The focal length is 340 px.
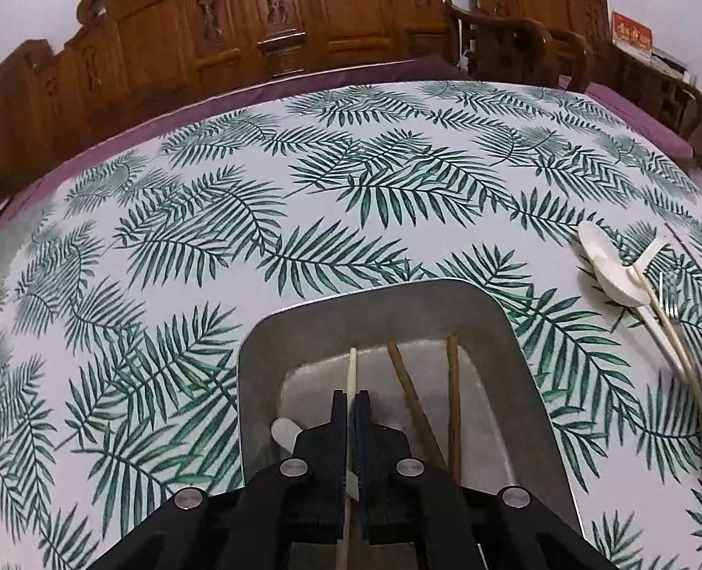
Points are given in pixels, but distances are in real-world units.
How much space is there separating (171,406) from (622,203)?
0.458m

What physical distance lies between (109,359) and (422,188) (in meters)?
0.302

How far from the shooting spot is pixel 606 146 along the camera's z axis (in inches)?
14.40

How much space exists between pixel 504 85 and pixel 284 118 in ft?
1.352

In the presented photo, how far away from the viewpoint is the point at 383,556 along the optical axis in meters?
0.122

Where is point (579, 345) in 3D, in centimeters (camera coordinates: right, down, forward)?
(15.1, 3.7, 18.5)

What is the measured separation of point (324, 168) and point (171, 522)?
0.328 meters

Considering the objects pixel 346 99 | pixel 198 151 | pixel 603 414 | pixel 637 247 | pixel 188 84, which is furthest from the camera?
pixel 188 84

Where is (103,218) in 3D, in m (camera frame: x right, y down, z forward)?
(-0.312, -0.092, 0.342)

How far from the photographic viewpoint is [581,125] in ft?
1.336

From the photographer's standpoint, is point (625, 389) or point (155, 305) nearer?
point (625, 389)

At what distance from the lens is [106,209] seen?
35.9 cm

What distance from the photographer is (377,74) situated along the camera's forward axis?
89.3 centimetres

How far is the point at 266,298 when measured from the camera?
231 mm

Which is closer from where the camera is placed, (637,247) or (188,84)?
(637,247)

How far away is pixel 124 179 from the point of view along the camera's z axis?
405 millimetres

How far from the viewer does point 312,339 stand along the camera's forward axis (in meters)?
0.175

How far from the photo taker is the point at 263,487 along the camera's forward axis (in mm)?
69

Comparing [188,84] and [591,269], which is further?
[188,84]

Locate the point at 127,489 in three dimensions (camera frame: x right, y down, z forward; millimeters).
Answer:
(-141, 123, 148)

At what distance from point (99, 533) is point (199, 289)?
197mm

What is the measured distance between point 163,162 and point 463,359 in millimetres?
451

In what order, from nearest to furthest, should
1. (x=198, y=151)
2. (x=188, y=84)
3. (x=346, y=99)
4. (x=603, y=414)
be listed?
(x=603, y=414)
(x=198, y=151)
(x=346, y=99)
(x=188, y=84)
